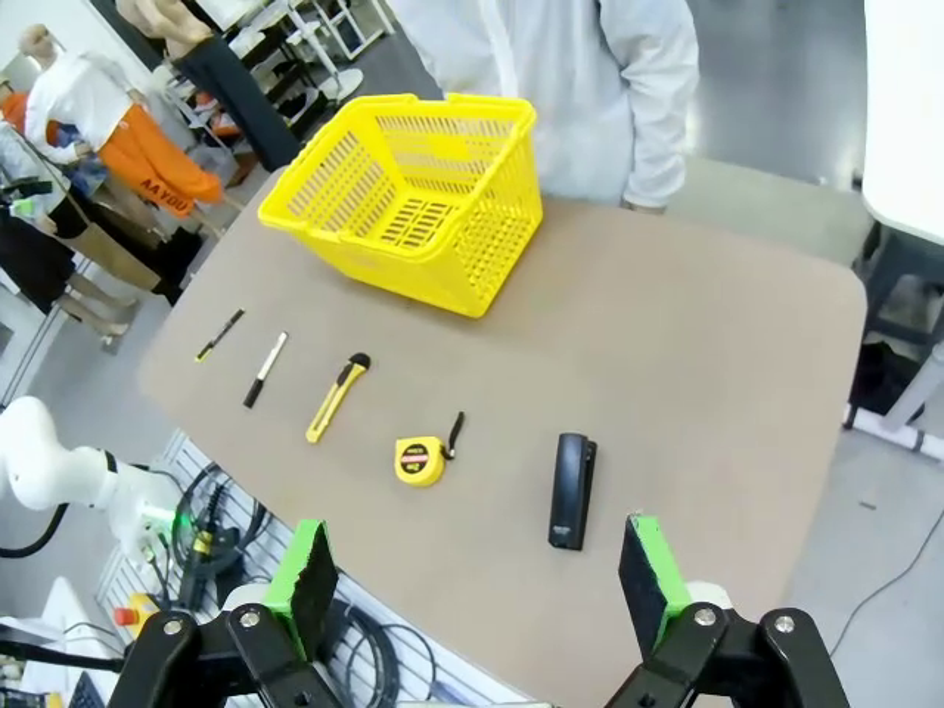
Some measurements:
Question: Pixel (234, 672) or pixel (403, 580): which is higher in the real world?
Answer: Of pixel (234, 672) and pixel (403, 580), pixel (234, 672) is higher.

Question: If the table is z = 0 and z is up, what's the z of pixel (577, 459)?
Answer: Measured up from the table, pixel (577, 459) is at 50 mm.

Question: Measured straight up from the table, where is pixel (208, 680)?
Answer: Measured up from the table, pixel (208, 680) is at 468 mm.

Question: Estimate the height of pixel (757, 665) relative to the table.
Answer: Measured up from the table, pixel (757, 665) is at 434 mm.

